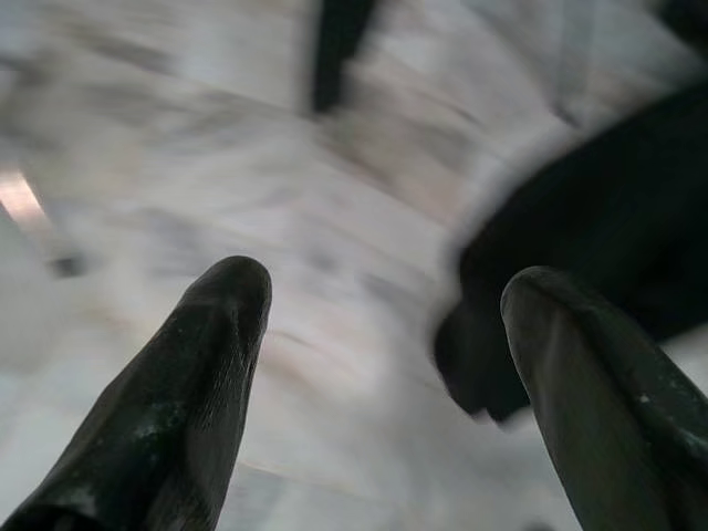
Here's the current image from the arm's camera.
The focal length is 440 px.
Tell me how far into the scene the point at x=599, y=339 sits, measured from the camera. In cm, please. Leave out the unit.
Answer: 7
Range to the point at x=475, y=125 (cm)? Leave out the unit.
Answer: 90
please estimate depth for the point at x=251, y=342
In cm, please. Leave out the unit.
Answer: 8
What depth would a depth sensor at the camera report for the point at x=520, y=287 (cm)? Leave out the unit.
Answer: 9
Okay, the point at x=230, y=20 versus the point at x=96, y=163: which one's closer to the camera?
Answer: point at x=96, y=163
How far is the point at x=112, y=252 from where the picture was taken (cm)? Leave out the unit.
Answer: 74
